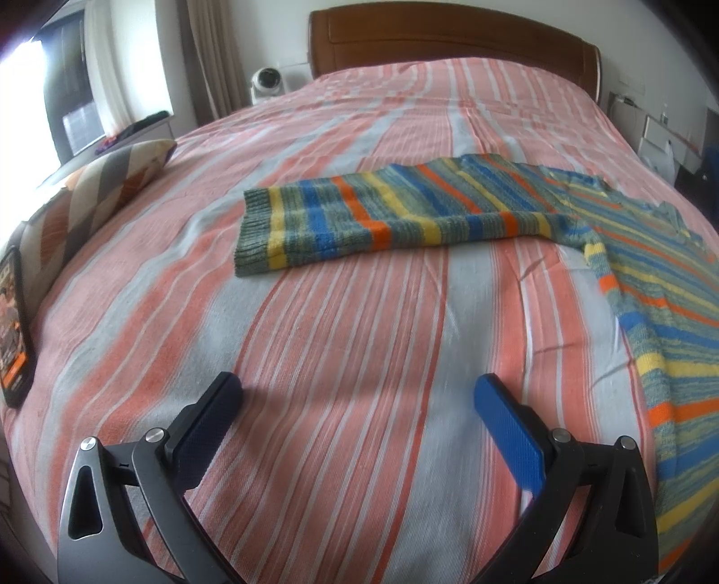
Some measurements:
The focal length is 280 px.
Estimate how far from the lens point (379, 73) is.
106.0 centimetres
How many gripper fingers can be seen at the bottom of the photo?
There are two gripper fingers.
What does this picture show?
A robot gripper is in front of a bed with a pink and grey striped cover, on which a colourful striped knitted garment is laid out.
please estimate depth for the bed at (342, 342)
11.0 centimetres
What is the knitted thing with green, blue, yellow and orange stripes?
It looks like a knitted sweater with a long sleeve stretched out.
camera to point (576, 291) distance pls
11.9 centimetres
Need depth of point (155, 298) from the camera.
13.4 centimetres
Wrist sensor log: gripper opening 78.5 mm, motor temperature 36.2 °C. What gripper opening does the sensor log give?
The gripper opening is 78.5 mm.
